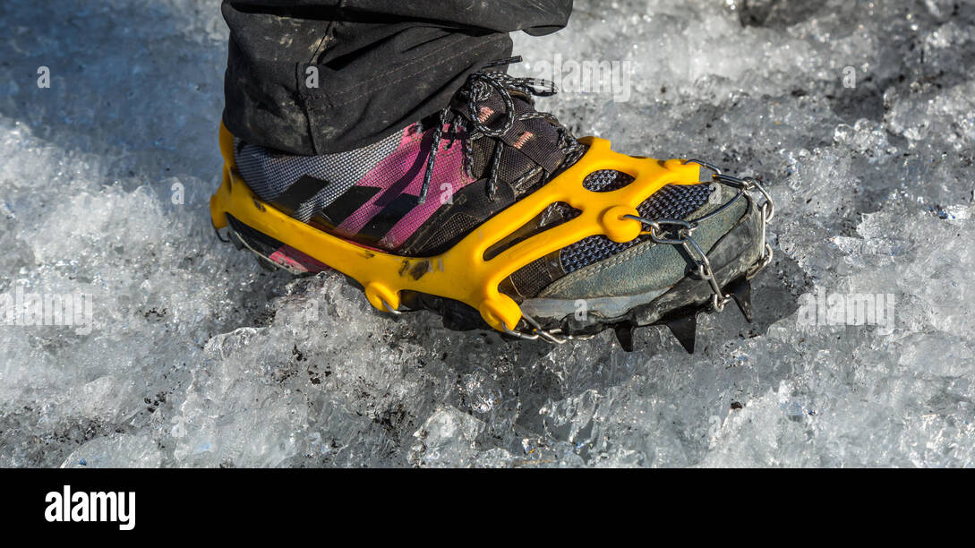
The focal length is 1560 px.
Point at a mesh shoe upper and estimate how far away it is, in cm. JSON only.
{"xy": [452, 179], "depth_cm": 76.6}
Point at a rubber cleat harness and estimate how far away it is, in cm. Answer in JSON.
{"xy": [476, 248], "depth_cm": 74.9}
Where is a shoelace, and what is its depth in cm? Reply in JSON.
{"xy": [492, 130], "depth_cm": 76.4}
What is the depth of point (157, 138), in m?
0.905
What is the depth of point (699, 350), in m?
0.779
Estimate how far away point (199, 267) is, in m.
0.829
